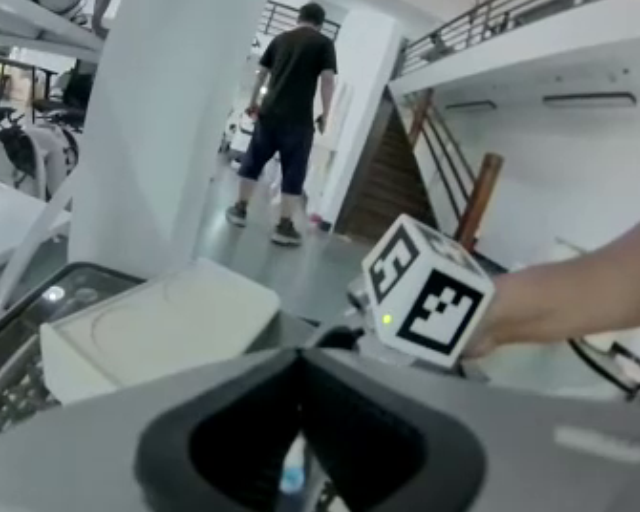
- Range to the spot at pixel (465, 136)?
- 495.2cm
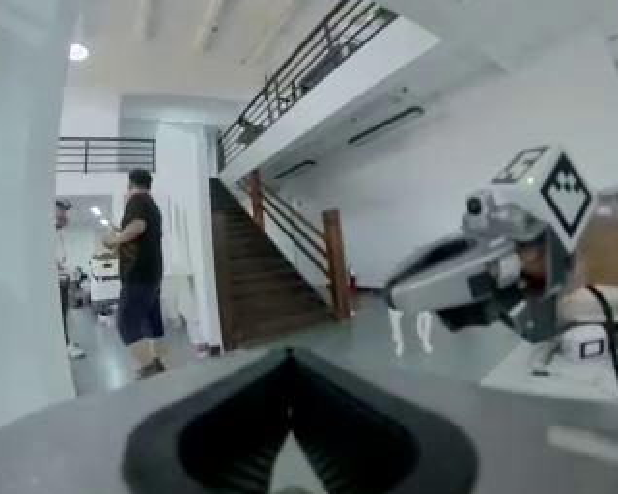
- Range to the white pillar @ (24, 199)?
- 41.4cm
